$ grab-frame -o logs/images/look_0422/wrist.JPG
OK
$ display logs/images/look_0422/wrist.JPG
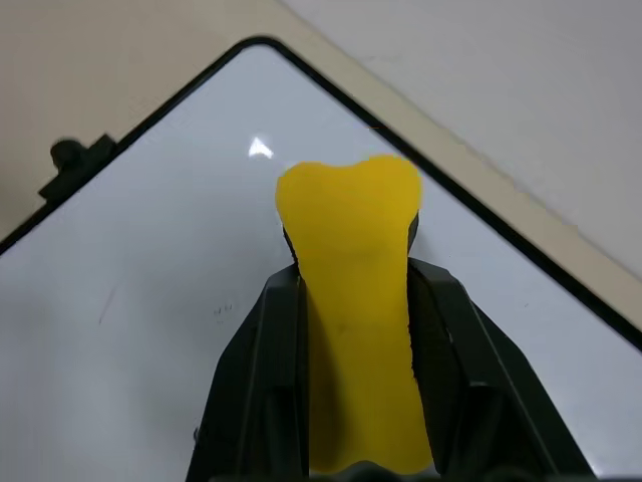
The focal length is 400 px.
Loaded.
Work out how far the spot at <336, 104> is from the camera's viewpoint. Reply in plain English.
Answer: The range from the camera to the spot at <336, 104> is 13.0 cm.
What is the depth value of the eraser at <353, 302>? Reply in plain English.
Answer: The distance between the lens and the eraser at <353, 302> is 8.3 cm.
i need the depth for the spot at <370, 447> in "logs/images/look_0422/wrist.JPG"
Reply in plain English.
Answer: Seen from the camera, the spot at <370, 447> in "logs/images/look_0422/wrist.JPG" lies at a depth of 8.2 cm.
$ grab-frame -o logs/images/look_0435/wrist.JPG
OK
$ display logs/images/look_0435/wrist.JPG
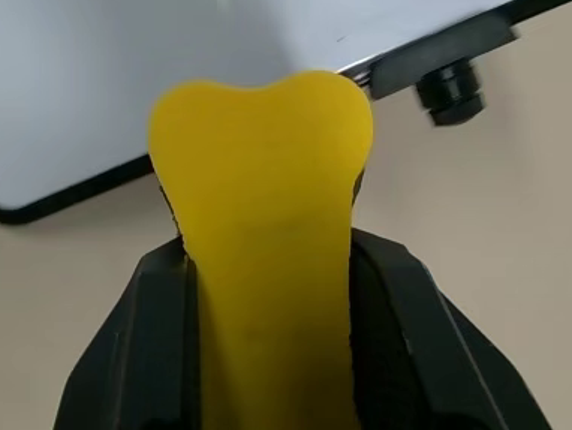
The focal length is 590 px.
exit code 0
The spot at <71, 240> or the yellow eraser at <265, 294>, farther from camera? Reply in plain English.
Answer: Comparing the spot at <71, 240> with the yellow eraser at <265, 294>, the object at greater depth is the spot at <71, 240>.
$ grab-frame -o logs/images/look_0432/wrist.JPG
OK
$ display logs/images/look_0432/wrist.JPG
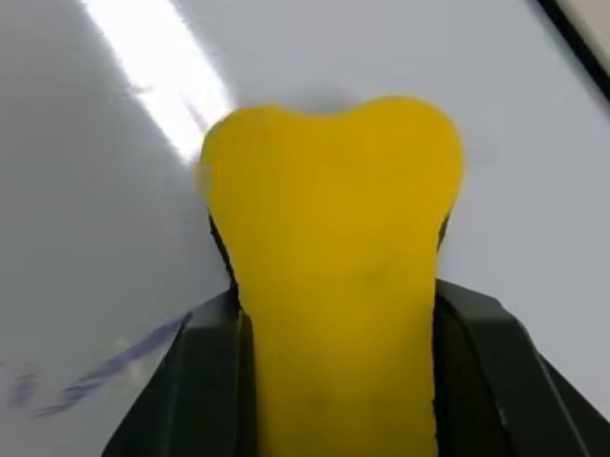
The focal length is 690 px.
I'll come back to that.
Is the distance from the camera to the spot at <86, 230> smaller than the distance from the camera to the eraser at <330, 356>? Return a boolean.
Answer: False
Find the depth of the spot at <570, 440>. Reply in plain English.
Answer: From where the picture was taken, the spot at <570, 440> is about 6.7 cm away.
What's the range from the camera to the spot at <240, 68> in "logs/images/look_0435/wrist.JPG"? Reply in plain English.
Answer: Looking through the camera, the spot at <240, 68> in "logs/images/look_0435/wrist.JPG" is about 14.3 cm away.
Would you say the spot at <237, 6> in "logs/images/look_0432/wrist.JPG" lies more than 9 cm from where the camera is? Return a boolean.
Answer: True
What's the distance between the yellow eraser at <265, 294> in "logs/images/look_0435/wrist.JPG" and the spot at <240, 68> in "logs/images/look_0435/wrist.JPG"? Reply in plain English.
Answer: The distance from the yellow eraser at <265, 294> in "logs/images/look_0435/wrist.JPG" to the spot at <240, 68> in "logs/images/look_0435/wrist.JPG" is 7.8 cm.
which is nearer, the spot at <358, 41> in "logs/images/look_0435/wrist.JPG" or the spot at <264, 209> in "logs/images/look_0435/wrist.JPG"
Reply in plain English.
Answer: Of the spot at <358, 41> in "logs/images/look_0435/wrist.JPG" and the spot at <264, 209> in "logs/images/look_0435/wrist.JPG", nearest the camera position is the spot at <264, 209> in "logs/images/look_0435/wrist.JPG".
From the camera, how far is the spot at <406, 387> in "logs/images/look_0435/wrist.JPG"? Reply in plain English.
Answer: From the lens, the spot at <406, 387> in "logs/images/look_0435/wrist.JPG" is about 6.8 cm away.
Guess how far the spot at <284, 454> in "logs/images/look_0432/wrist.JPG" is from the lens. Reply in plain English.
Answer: Relative to the camera, the spot at <284, 454> in "logs/images/look_0432/wrist.JPG" sits at a depth of 8.2 cm.
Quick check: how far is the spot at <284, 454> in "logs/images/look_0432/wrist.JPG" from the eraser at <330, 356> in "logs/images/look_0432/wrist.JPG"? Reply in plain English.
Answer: Measured point to point, the spot at <284, 454> in "logs/images/look_0432/wrist.JPG" and the eraser at <330, 356> in "logs/images/look_0432/wrist.JPG" are 1.3 cm apart.
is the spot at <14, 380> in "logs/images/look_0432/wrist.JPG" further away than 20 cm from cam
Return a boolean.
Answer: False
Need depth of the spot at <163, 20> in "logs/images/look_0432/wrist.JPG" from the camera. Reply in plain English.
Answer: The spot at <163, 20> in "logs/images/look_0432/wrist.JPG" appears at a camera distance of 10.8 cm.
